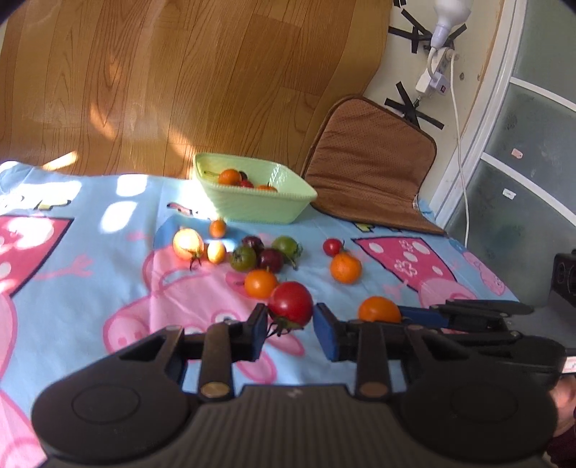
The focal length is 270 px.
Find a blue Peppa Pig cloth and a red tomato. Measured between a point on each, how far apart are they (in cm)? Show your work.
Blue Peppa Pig cloth: at (108, 270), depth ≈ 21.0 cm
Red tomato: at (291, 304), depth ≈ 14.7 cm
Difference in the image plane ≈ 17.5 cm
Depth difference = 21.0 - 14.7 = 6.3 cm
Total distance = √(difference in the image plane² + depth difference²) = √(17.5² + 6.3²) = 18.6 cm
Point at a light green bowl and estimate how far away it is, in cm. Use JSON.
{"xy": [252, 207], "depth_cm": 34.9}
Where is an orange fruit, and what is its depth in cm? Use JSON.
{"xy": [345, 267], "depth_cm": 29.8}
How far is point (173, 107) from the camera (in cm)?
38.6
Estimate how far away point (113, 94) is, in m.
0.328
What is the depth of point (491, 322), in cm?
17.1
